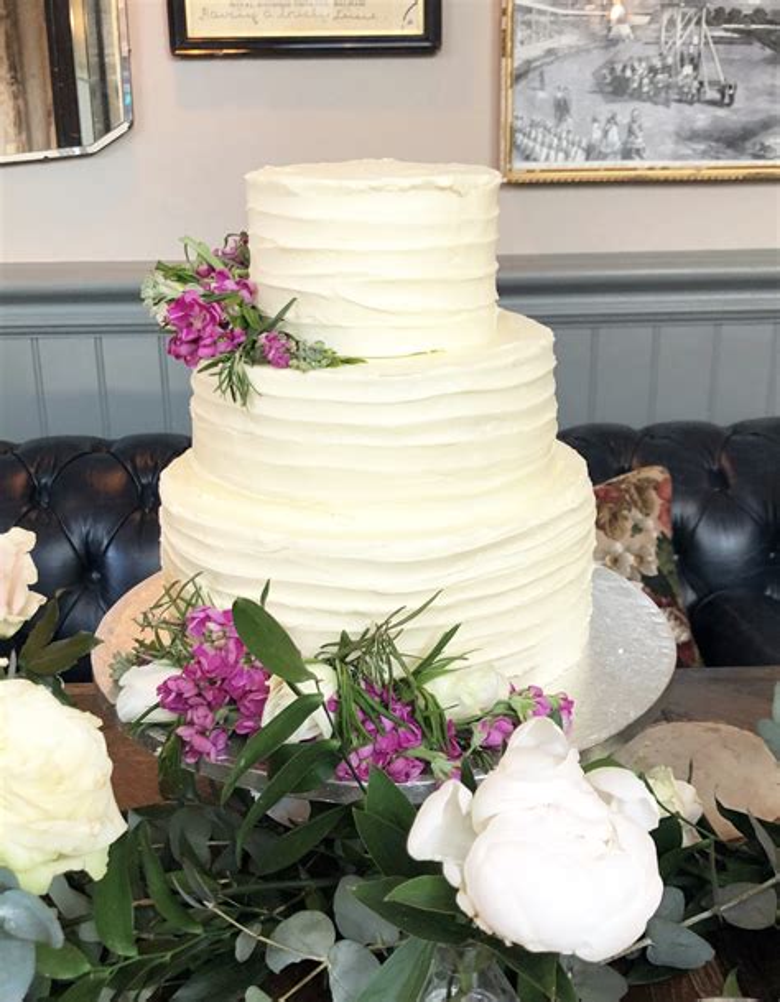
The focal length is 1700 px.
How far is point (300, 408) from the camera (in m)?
0.996
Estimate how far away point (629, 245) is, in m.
1.983
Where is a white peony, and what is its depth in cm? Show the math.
Location: (547, 851)
Edges: (441, 788), (652, 913)
Span in the image = sqrt((652 - 441)^2 + (913 - 788)^2) = 245 px
Physical span: about 9.9 cm
Depth = focal length * physical span / span in the image = 1700 * 9.9 / 245 = 68.7 cm
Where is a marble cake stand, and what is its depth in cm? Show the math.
Location: (591, 681)
Edges: (97, 677), (670, 667)
Span in the image = sqrt((670 - 97)^2 + (677 - 667)^2) = 573 px
Physical span: about 37.4 cm
Depth = focal length * physical span / span in the image = 1700 * 37.4 / 573 = 111.0 cm
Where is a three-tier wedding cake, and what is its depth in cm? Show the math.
Location: (389, 431)
Edges: (334, 165), (433, 639)
Span in the image = sqrt((433 - 334)^2 + (639 - 165)^2) = 484 px
Physical span: about 28.9 cm
Depth = focal length * physical span / span in the image = 1700 * 28.9 / 484 = 101.5 cm
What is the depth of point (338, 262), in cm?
100.1
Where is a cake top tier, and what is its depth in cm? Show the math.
Location: (379, 252)
Edges: (250, 232), (494, 272)
Span in the image = sqrt((494 - 250)^2 + (272 - 232)^2) = 247 px
Physical span: about 14.7 cm
Depth = focal length * physical span / span in the image = 1700 * 14.7 / 247 = 101.2 cm
